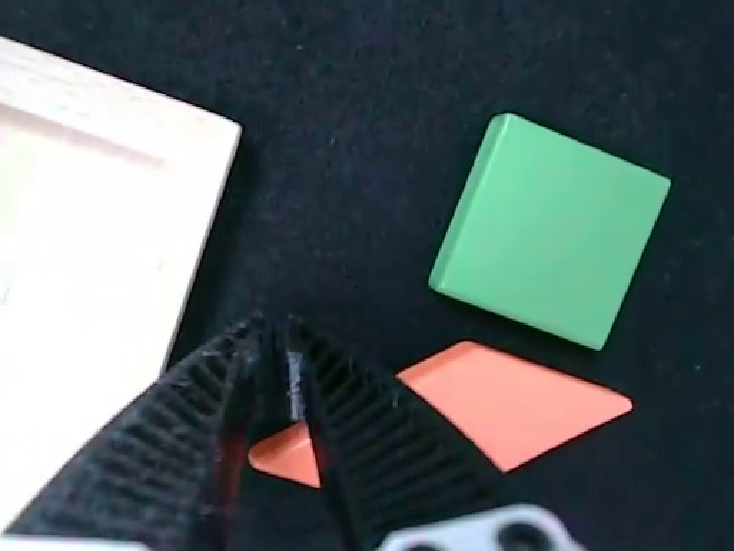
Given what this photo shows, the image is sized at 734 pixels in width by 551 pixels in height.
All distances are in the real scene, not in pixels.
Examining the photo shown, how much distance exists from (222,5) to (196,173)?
0.104 ft

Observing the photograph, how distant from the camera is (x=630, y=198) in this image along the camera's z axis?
127 millimetres

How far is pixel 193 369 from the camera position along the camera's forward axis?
0.110 m

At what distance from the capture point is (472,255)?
0.406 ft

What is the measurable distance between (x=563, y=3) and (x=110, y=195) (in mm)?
95

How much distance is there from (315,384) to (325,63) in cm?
6.0

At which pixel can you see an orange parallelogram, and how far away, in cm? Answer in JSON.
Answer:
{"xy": [508, 404], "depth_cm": 12.9}

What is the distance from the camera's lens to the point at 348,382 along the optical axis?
0.361ft

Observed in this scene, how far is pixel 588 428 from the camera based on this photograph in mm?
133

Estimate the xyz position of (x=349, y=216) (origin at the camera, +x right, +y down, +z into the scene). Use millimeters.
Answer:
(-3, -12, 127)

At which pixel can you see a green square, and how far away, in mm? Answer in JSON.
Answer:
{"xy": [551, 232], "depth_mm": 125}

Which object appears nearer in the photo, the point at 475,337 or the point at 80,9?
the point at 80,9

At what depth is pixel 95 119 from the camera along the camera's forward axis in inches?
4.56

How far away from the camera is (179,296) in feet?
0.402

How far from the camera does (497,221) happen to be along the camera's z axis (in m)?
0.123

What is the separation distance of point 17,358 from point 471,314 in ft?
0.291

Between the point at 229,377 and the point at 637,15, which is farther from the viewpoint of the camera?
the point at 637,15

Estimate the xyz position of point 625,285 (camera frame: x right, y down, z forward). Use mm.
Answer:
(50, 2, 129)
